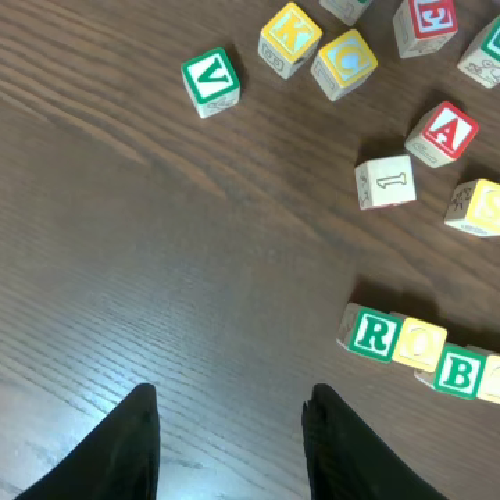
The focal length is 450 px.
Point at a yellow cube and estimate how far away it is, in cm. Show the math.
Pixel: (482, 207)
Edges: (474, 233), (491, 182)
Size in the image = √((491 − 474)² + (233 − 182)²) = 54 px
Physical size ≈ 3.5 cm
Distance = focal length × physical size ÷ size in the image = 450 × 3.5 ÷ 54 = 29.2 cm
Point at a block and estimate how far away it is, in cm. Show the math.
Pixel: (343, 67)
Edges: (329, 44), (358, 87)
Size in the image = √((358 − 329)² + (87 − 44)²) = 52 px
Physical size ≈ 3.3 cm
Distance = focal length × physical size ÷ size in the image = 450 × 3.3 ÷ 52 = 28.6 cm
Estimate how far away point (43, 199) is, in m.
0.322
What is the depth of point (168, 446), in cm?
32.1
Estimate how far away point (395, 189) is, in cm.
29.2
